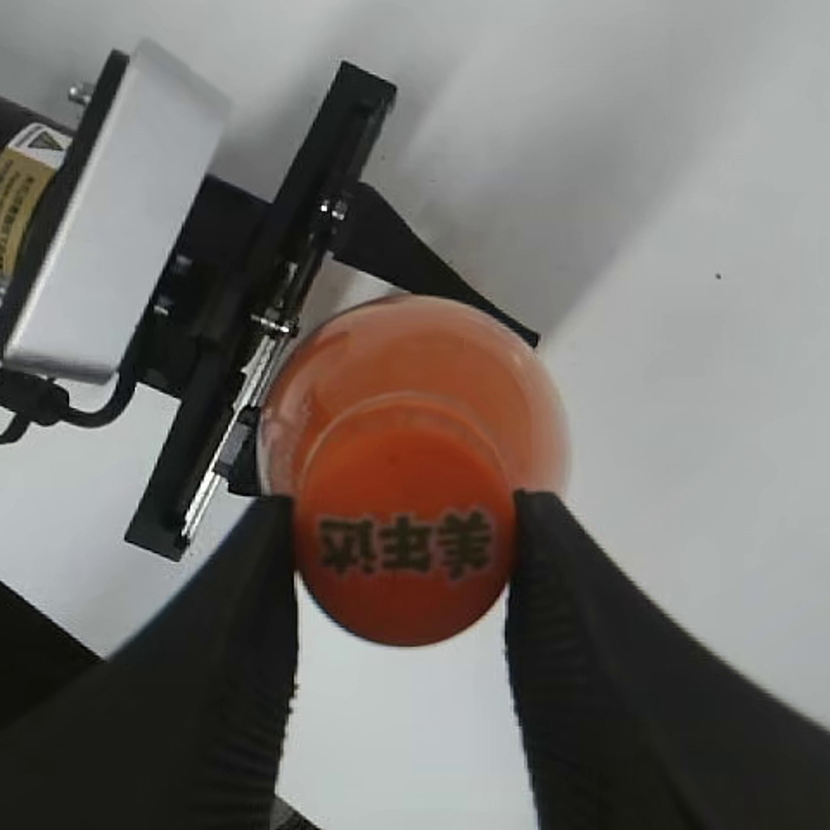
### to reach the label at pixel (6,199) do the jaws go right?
No

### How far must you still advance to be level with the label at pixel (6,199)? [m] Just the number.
0.134

